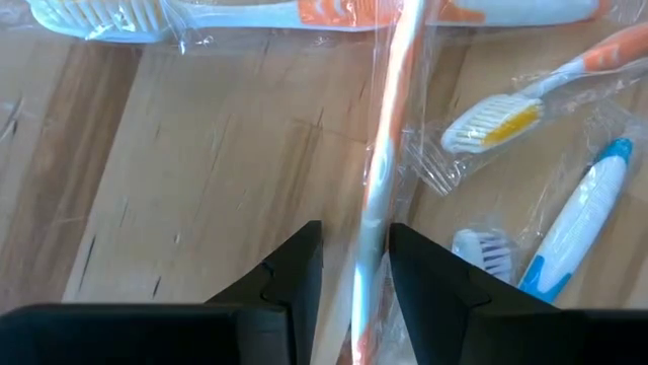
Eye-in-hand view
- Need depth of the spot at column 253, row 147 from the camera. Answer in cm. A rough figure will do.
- 10 cm
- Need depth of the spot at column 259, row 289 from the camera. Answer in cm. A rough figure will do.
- 6 cm
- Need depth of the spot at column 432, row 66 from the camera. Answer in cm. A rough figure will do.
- 11 cm
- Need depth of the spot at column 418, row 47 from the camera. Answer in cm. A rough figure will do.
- 10 cm
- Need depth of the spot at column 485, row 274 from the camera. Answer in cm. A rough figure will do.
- 7 cm
